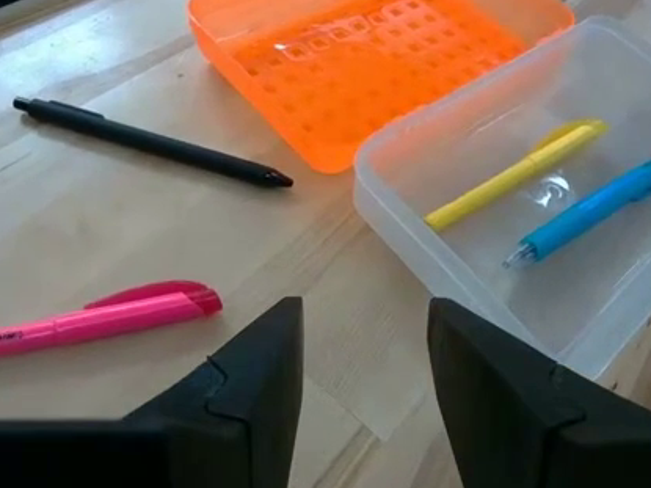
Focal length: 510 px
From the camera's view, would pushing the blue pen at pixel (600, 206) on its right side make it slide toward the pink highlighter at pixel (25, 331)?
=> yes
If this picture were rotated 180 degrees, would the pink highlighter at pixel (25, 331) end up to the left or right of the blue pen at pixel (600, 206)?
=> right
